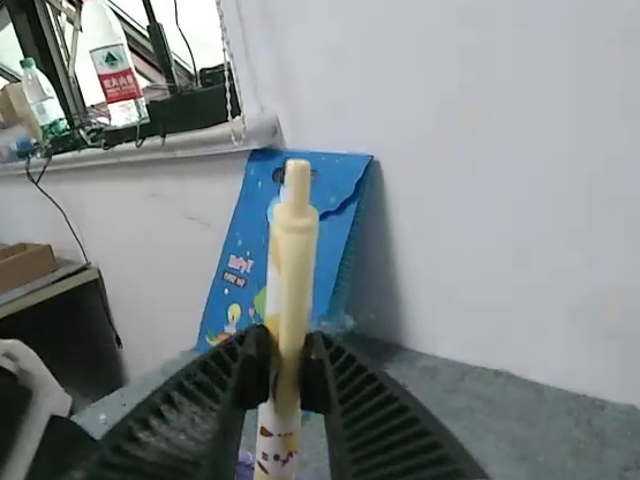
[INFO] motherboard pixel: not in view
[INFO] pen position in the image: [285, 310]
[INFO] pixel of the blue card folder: [337, 252]
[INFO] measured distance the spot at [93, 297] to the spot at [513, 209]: 114.0 centimeters
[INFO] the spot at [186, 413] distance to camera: 9.5 centimeters
